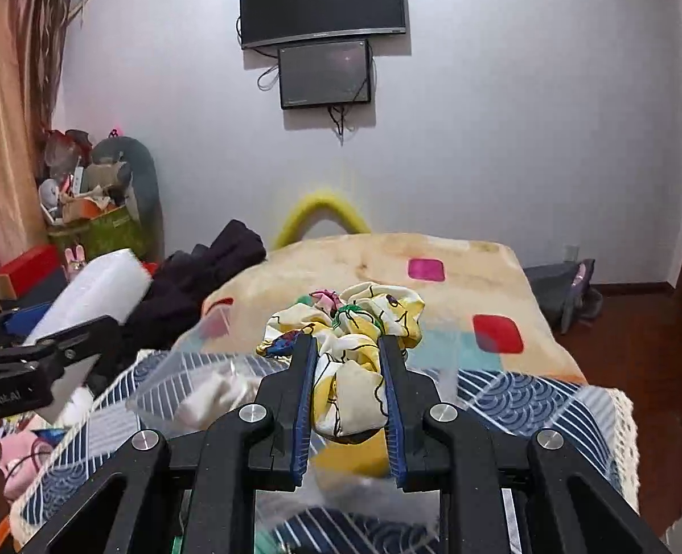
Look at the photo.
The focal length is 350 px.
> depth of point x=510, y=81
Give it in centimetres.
Looks like 123.8cm.
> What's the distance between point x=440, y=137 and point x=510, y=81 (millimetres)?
About 432mm, straight-line.
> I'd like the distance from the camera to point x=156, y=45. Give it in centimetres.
It's about 133.9cm away.
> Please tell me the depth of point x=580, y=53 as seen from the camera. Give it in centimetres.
The depth is 109.7cm.
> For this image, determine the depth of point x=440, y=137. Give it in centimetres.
About 140.9cm from the camera.
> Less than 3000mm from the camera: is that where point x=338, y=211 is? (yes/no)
Yes
